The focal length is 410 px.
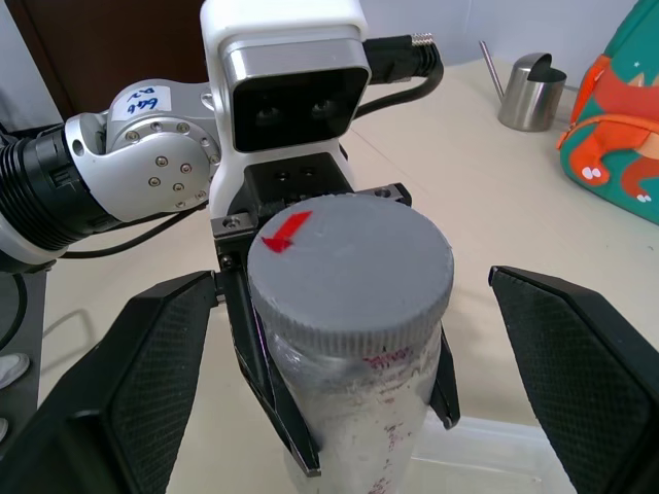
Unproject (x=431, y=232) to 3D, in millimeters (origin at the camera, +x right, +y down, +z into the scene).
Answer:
(25, -3, 93)

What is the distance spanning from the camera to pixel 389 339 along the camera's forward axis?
3.02 inches

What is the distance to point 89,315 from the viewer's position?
0.351 metres

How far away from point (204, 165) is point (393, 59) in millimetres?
107

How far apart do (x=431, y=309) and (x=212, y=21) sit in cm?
8.9

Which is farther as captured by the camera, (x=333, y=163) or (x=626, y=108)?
(x=626, y=108)

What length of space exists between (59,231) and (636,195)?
0.524 meters

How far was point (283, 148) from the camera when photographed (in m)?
0.146

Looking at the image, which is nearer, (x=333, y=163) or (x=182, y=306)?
(x=182, y=306)

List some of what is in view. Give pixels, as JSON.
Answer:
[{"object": "box", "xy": [514, 453]}]

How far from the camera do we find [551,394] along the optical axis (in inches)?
3.06

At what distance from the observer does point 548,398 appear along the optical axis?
0.078 metres

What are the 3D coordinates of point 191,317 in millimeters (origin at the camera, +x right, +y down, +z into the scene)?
(-28, 15, 87)

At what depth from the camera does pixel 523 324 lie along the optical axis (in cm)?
8.9

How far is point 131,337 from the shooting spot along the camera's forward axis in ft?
0.222

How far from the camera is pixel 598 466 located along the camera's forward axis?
0.212ft

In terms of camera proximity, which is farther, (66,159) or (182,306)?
(66,159)

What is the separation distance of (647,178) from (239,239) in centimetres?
46.9
